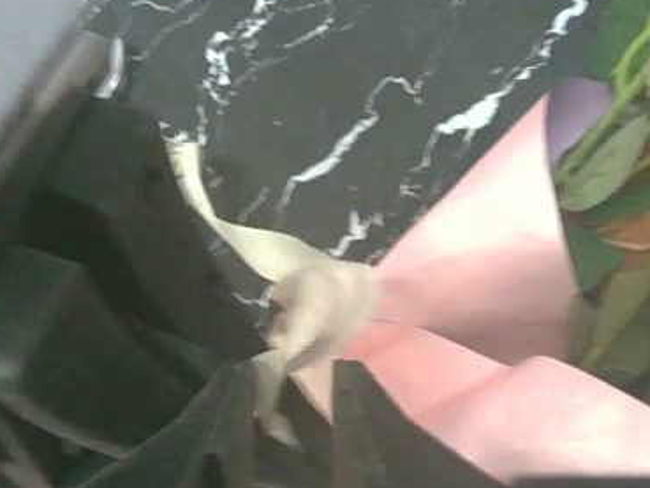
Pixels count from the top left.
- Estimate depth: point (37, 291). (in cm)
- about 11.2 cm
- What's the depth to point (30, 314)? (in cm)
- about 11.0 cm
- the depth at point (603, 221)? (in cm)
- about 26.0 cm
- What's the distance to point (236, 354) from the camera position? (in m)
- about 0.162 m
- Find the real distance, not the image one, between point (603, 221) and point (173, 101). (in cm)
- about 24.5 cm
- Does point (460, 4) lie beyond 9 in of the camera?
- yes
